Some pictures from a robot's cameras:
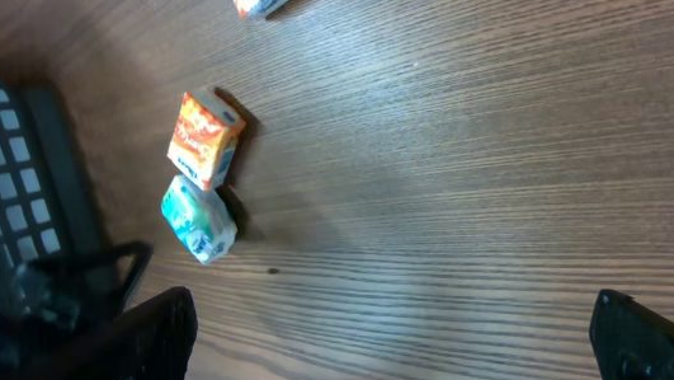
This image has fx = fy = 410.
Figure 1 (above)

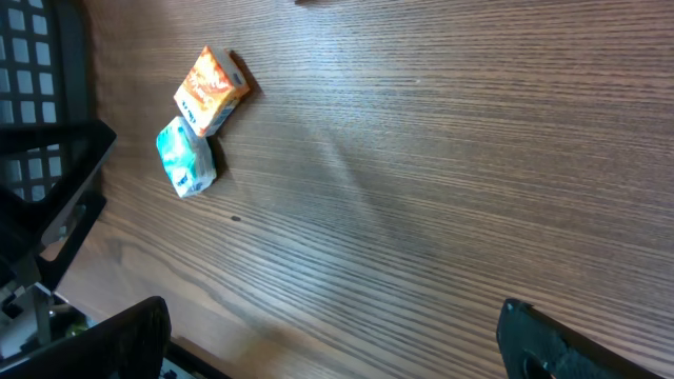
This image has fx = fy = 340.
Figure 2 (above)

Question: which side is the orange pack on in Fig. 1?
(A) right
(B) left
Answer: (B) left

